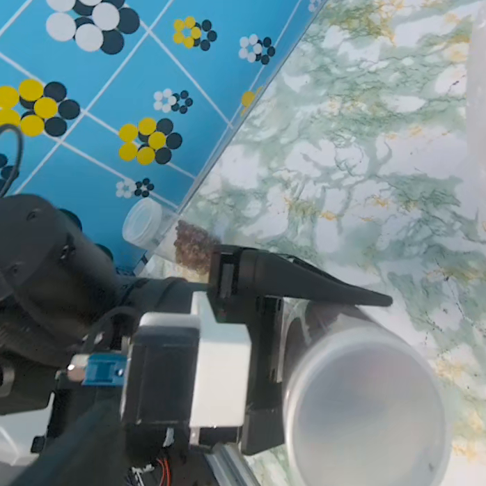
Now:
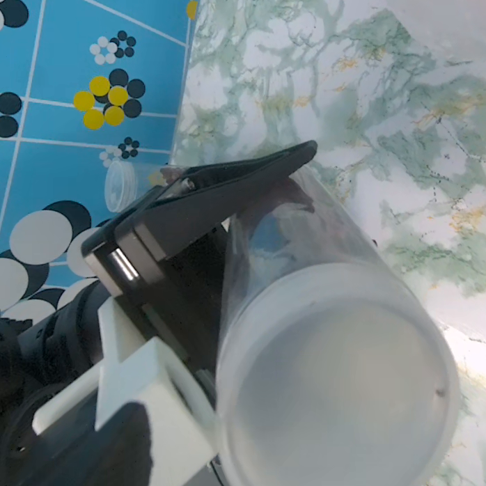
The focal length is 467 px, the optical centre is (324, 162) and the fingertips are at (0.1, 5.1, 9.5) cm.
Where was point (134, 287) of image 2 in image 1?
[224, 295]
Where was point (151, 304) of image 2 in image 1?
[225, 311]
